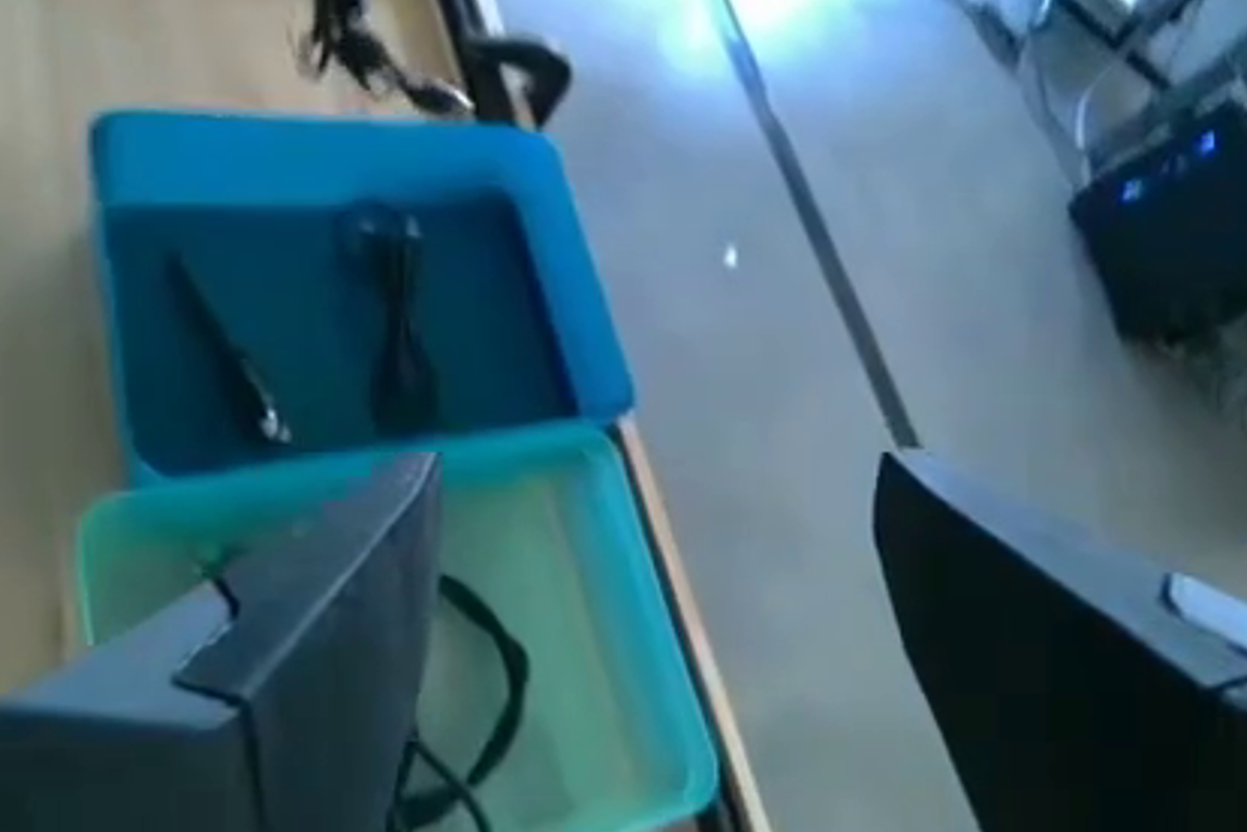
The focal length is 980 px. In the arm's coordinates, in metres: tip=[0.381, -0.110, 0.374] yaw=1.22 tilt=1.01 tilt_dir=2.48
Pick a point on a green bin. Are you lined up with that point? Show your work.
Green bin: at (609, 685)
Where the gripper would land if lowered vertically: (200, 826)
Error right in the picture ≈ 0.193 m
Error up in the picture ≈ 0.076 m
Picture right, in the arm's axes = (cos(yaw), sin(yaw)) = (cos(1.22), sin(1.22)) = (0.344, 0.939)
Picture up, in the arm's axes = (-sin(yaw), cos(yaw)) = (-0.939, 0.344)
Move = error right × picture right + error up × picture up = 0.193 × (0.344, 0.939) + 0.076 × (-0.939, 0.344) = (-0.005, 0.207) m
Goal = tip + move = (0.381, -0.110) + (-0.005, 0.207) = (0.376, 0.097) m
Distance to move = √((-0.005)² + 0.207²) = 0.207 m
Lined up (within 0.02 m)? 0.207 ≥ 0.02, so no
